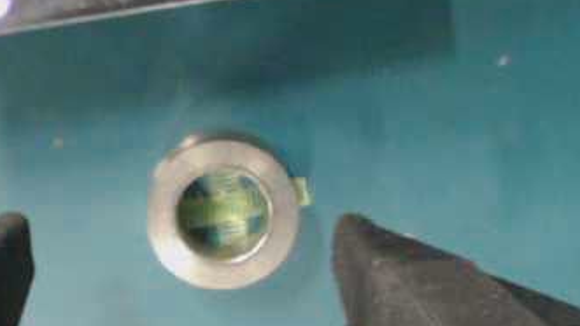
**To pick up the washer @ (216, 153), how wide is it across (cm)? Leave out the unit.**
2.5

**Let me know the depth of the washer @ (216, 153). Measure in cm. Leave out the unit.**
18.3

